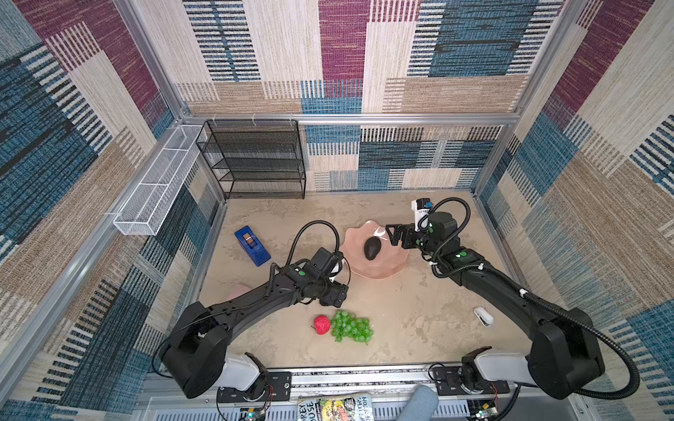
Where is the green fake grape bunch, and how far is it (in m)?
(344, 323), 0.812 m
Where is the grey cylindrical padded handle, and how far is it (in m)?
(423, 398), 0.705 m
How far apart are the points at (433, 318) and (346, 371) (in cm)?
32.3
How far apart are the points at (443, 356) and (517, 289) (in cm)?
40.7
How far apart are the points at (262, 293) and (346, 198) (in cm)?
75.5
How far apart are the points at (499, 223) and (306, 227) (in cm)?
85.3
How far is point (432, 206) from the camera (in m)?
0.725
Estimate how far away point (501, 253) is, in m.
1.079
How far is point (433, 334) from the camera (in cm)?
83.9
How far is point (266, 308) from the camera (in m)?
0.523
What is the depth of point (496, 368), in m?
0.589
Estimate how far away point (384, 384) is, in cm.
76.6
